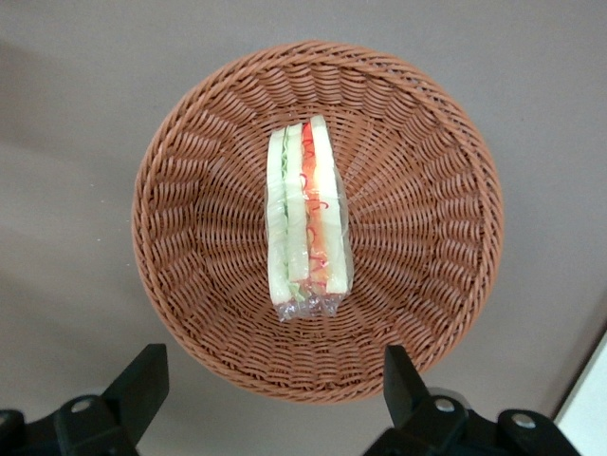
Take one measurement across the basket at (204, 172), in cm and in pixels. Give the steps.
Actual size ≈ 28.9 cm
Opposite edges: (149, 298), (484, 146)
Apparent size = √((484 − 149)² + (298 − 146)²) = 368 px
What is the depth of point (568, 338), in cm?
35.8
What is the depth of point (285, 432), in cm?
39.5
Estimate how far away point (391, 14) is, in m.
0.30
